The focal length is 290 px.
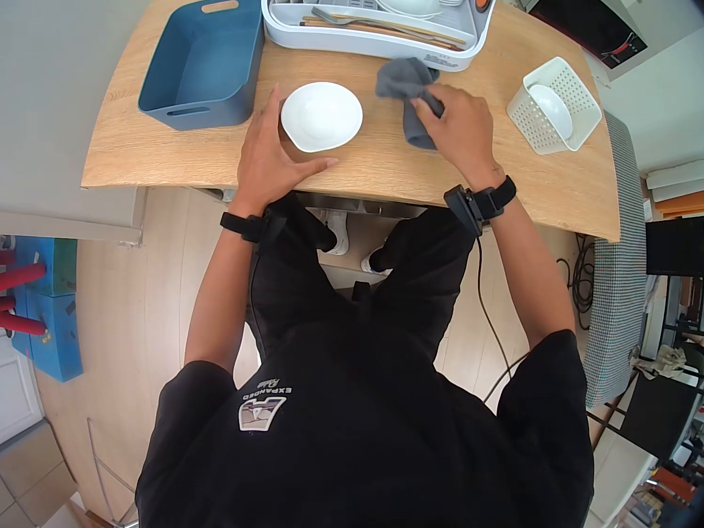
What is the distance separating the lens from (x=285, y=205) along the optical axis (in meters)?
0.599

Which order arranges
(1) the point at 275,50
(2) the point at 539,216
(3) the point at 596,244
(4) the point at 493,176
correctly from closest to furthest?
(4) the point at 493,176, (1) the point at 275,50, (2) the point at 539,216, (3) the point at 596,244

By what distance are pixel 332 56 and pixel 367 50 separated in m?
0.067

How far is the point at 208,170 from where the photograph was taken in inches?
15.46

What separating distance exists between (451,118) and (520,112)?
0.752ft

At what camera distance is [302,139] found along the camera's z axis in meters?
0.368

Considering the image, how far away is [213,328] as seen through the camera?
1.111 ft

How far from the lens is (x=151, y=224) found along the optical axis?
3.575ft

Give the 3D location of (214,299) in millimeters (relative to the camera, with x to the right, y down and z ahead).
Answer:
(-176, 47, 342)

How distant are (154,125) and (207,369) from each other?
1.359ft

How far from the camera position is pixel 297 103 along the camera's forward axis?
1.173 ft

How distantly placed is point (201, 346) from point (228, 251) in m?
0.134

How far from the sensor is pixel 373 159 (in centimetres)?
40.9

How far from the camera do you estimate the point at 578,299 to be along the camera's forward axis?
49.45 inches

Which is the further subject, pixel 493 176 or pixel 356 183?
pixel 356 183

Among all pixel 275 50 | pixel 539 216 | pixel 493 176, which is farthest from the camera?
pixel 539 216

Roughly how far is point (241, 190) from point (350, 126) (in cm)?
17.2

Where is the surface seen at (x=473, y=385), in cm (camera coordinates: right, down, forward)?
(56.6, 55.5, 115.8)

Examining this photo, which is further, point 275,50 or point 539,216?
point 539,216

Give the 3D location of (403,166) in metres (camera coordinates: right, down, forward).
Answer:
(0.079, -0.145, 0.412)

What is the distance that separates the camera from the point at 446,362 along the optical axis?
1.155 m

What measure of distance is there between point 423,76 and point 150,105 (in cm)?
42.1
